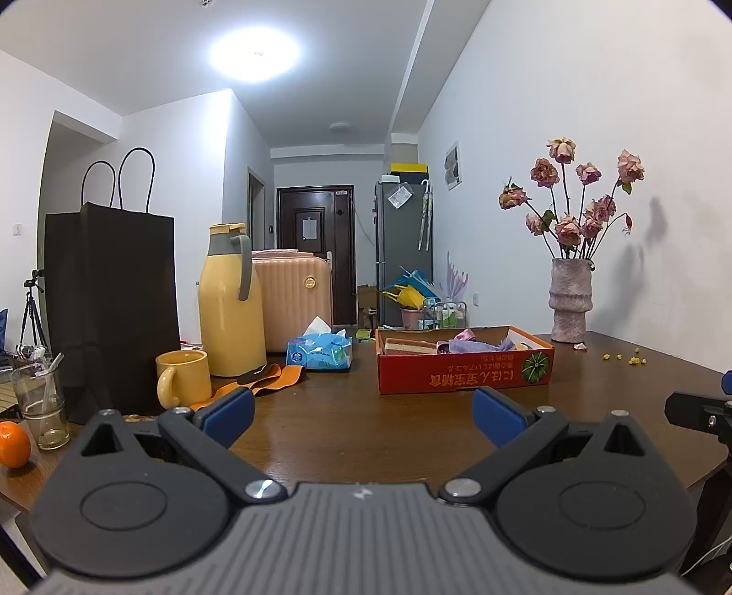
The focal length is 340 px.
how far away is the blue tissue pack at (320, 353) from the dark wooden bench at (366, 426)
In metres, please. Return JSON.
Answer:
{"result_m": 0.265}
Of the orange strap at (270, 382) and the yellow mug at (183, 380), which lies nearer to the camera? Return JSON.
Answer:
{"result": "yellow mug"}
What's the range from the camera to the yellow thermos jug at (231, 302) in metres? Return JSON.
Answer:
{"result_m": 0.627}
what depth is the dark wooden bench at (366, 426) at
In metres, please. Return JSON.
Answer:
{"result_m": 0.450}
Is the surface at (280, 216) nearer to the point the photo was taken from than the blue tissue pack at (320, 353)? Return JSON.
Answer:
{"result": false}
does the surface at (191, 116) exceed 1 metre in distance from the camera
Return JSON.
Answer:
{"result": true}
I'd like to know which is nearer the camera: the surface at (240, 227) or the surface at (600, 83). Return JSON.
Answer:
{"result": "surface at (240, 227)"}
